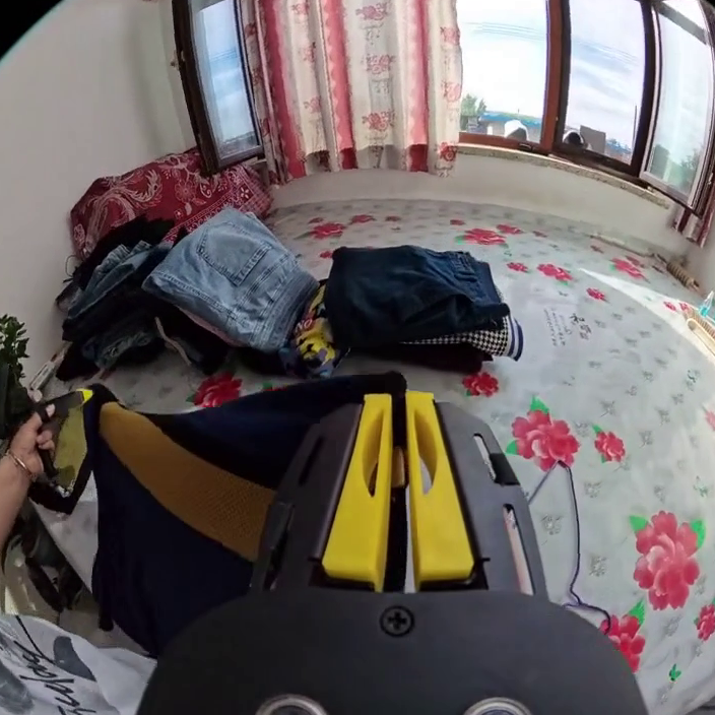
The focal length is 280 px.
point x=359, y=188 observed depth (feet) = 5.7
depth reading for point x=340, y=167 (feet) = 5.2
less depth (point x=283, y=293 vs point x=425, y=215) = point x=283, y=293
farther from viewpoint point x=233, y=177 vs point x=553, y=245 = point x=233, y=177
straight-line distance point x=340, y=167 to point x=233, y=177 (feet) = 2.3
depth at point x=152, y=264 (feet) = 2.5
